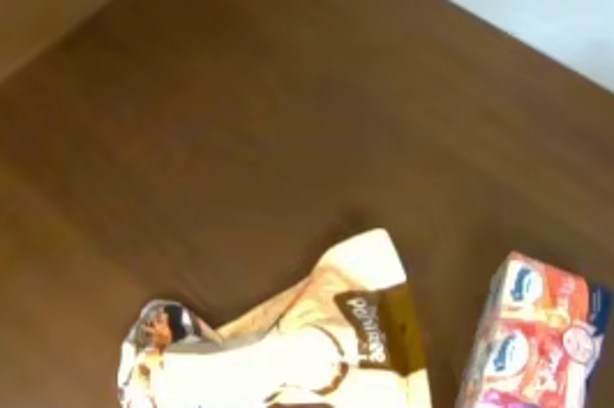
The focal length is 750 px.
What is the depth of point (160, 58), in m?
0.712
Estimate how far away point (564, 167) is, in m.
0.634
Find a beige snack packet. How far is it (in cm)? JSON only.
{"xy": [322, 346], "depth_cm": 51.8}
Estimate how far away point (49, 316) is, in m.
0.578
